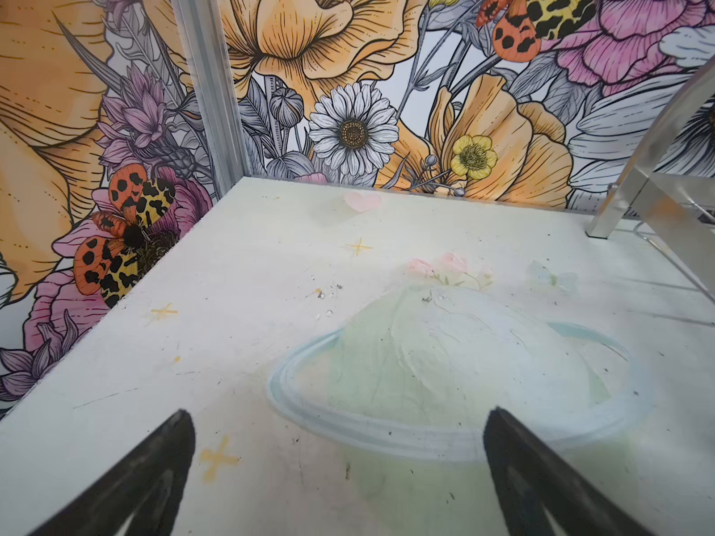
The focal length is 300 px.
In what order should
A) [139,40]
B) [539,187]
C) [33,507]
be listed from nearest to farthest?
1. [33,507]
2. [139,40]
3. [539,187]

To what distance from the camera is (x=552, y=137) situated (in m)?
0.385

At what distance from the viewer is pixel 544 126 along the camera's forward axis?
379mm

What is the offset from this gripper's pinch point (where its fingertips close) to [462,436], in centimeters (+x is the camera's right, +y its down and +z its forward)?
(7.2, 5.2, 10.3)

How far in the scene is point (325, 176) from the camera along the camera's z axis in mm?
476

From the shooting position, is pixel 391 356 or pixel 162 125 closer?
pixel 391 356

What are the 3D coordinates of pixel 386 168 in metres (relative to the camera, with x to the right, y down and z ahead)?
(0.041, -0.141, 0.451)

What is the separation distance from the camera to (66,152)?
24.3 cm

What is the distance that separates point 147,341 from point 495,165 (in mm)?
444

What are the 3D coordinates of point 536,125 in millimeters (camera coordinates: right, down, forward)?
(220, -166, 380)

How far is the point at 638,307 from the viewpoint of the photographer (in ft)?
0.932

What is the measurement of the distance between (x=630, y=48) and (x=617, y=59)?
12 millimetres

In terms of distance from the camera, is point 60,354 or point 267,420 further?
point 60,354

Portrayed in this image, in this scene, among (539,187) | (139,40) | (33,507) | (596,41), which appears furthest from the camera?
(539,187)

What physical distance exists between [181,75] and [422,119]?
31.1 cm

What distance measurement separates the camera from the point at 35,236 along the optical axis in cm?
23.1

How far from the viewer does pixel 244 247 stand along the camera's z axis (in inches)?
12.86

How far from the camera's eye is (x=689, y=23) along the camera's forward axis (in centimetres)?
30.4

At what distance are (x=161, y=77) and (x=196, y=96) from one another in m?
0.060

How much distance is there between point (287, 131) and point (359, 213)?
0.576 feet

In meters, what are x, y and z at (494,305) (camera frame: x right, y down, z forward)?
(0.122, 0.031, 0.279)

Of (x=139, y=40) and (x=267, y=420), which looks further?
(x=139, y=40)

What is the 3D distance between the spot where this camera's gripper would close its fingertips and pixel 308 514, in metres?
0.106

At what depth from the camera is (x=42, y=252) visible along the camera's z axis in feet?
0.780

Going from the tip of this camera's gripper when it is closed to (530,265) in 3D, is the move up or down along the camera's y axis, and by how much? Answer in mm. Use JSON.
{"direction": "up", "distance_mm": 52}

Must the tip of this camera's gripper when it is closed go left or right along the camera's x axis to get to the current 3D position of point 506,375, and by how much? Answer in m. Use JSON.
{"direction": "right", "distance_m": 0.115}

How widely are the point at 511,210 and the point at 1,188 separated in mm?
498
